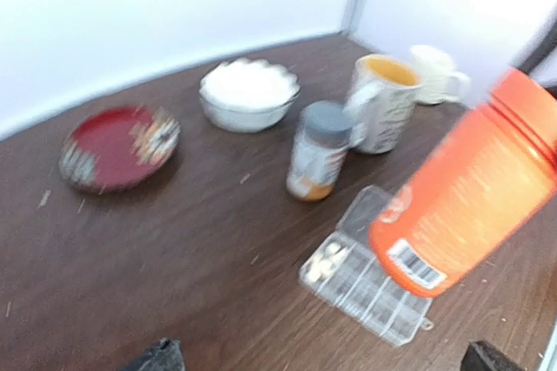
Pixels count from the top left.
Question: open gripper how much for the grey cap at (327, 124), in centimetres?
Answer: approx. 5.1 centimetres

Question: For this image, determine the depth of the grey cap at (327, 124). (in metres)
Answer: approx. 0.339 metres

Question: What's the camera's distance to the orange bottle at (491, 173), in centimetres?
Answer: approx. 12.7 centimetres

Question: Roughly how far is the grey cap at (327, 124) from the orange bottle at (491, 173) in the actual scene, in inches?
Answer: approx. 9.0 inches

